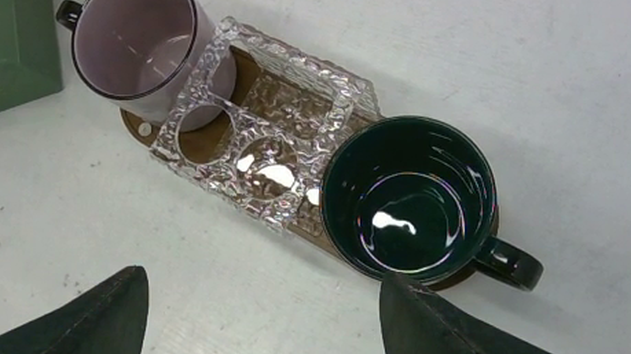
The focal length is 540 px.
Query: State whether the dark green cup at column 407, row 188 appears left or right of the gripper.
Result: right
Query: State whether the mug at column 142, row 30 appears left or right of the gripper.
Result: left
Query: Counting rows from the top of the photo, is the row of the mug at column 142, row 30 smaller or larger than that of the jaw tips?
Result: smaller
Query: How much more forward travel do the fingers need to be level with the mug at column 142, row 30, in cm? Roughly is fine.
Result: 28 centimetres
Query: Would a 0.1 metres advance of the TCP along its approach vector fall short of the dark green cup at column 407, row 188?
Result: yes
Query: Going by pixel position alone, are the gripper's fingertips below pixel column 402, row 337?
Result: no
